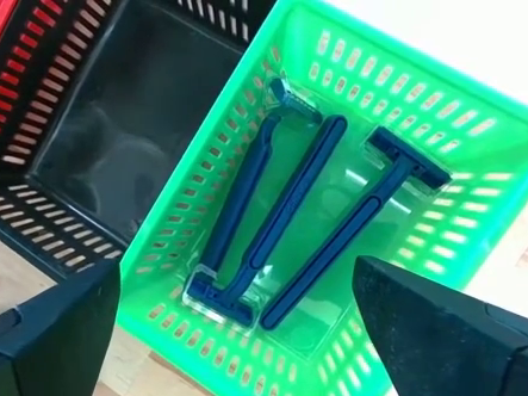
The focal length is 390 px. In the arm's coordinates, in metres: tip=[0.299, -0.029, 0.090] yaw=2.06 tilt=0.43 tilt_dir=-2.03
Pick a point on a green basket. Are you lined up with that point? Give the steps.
Green basket: at (497, 131)
Where the gripper would land: (276, 251)
Gap right in the picture ≈ 0.084 m
Gap up in the picture ≈ 0.050 m
Picture right, in the arm's axes = (cos(yaw), sin(yaw)) = (cos(2.06), sin(2.06)) = (-0.470, 0.883)
Picture up, in the arm's axes = (-sin(yaw), cos(yaw)) = (-0.883, -0.470)
Move = gap right · picture right + gap up · picture up = 0.084 · (-0.470, 0.883) + 0.050 · (-0.883, -0.470) = (-0.084, 0.051) m
Target = tip + move = (0.299, -0.029) + (-0.084, 0.051) = (0.215, 0.022) m
Length of the move = √((-0.084)² + 0.051²) = 0.098 m
Lined up (within 0.02 m)? 0.098 ≥ 0.02, so no
